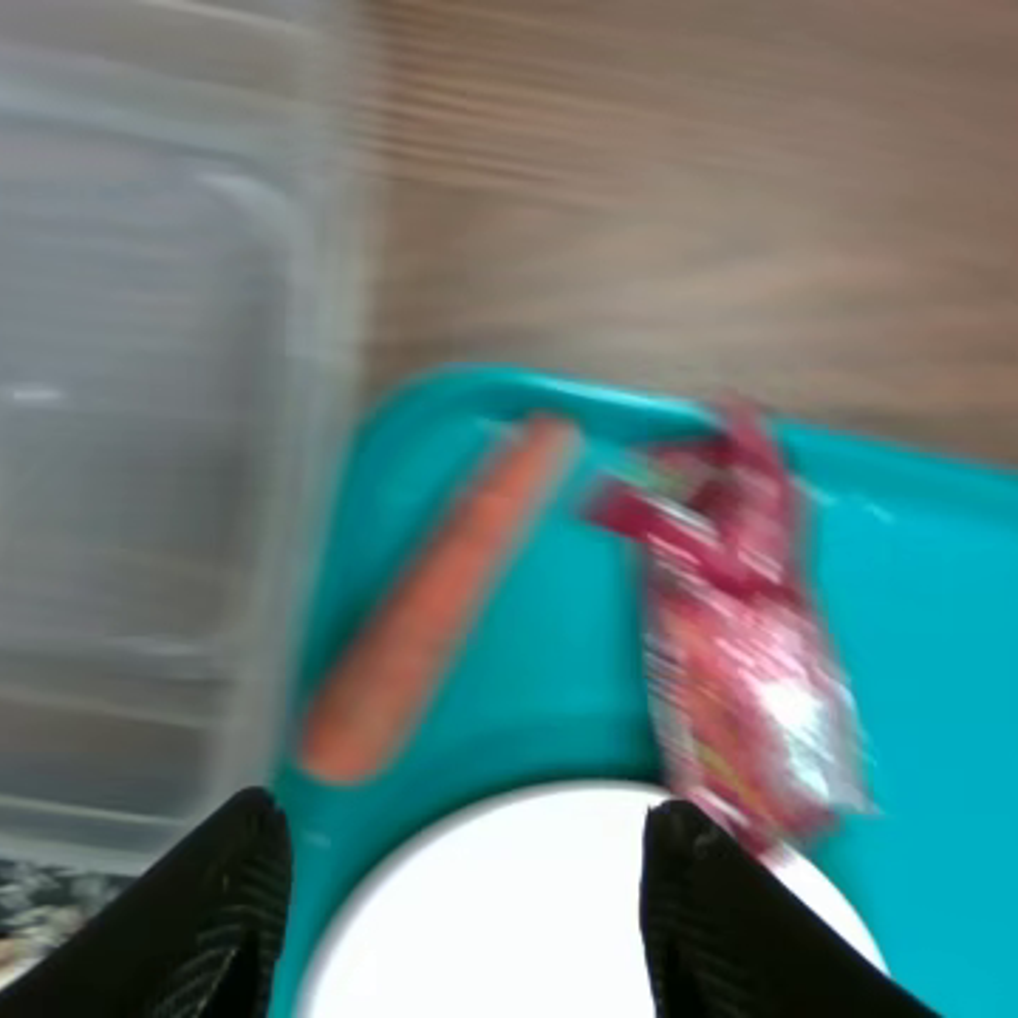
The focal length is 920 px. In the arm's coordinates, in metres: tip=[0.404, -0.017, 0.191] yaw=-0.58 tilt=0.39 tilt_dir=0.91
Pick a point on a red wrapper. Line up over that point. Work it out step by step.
Red wrapper: at (753, 702)
Going straight down, the gripper lands at: (446, 587)
Error right in the image ≈ 0.090 m
Error up in the image ≈ -0.034 m
Image right, in the arm's axes = (cos(yaw), sin(yaw)) = (cos(-0.58), sin(-0.58)) = (0.836, -0.548)
Image up, in the arm's axes = (-sin(yaw), cos(yaw)) = (0.548, 0.836)
Move = error right * image right + error up * image up = 0.090 * (0.836, -0.548) + (-0.034) * (0.548, 0.836) = (0.057, -0.078) m
Target = tip + move = (0.404, -0.017) + (0.057, -0.078) = (0.461, -0.095) m
Distance to move = sqrt(0.057^2 + (-0.078)^2) = 0.097 m
Lined up to begin with (within 0.02 m)? 0.097 >= 0.02, so no
